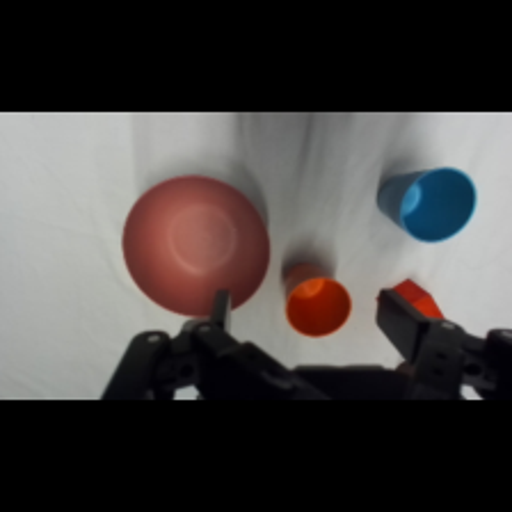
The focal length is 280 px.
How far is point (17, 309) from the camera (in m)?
0.411
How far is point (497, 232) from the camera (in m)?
0.384
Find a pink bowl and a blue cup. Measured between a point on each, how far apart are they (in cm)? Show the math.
Pink bowl: at (197, 243), depth ~ 38.0 cm
Blue cup: at (428, 204), depth ~ 35.1 cm
Difference across the image ~ 30.3 cm
Depth difference = 38.0 - 35.1 = 2.9 cm
Total distance = sqrt(difference across the image**2 + depth difference**2) = sqrt(30.3**2 + 2.9**2) = 30.4 cm
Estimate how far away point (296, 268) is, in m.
0.383
